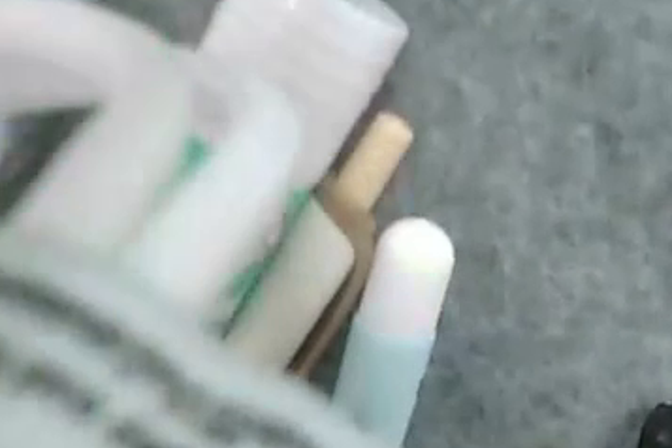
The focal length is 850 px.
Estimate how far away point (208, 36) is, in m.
0.094
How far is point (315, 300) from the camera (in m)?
0.106
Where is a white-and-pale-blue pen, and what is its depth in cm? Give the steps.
Location: (392, 313)
Opposite edges: (355, 316), (434, 339)
Size in pixels = √((434 − 355)² + (339 − 316)²) = 82 px
Real size ≈ 1.1 cm
Depth = focal length × real size ÷ size in pixels = 850 × 1.1 ÷ 82 = 11.4 cm
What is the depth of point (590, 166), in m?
0.106
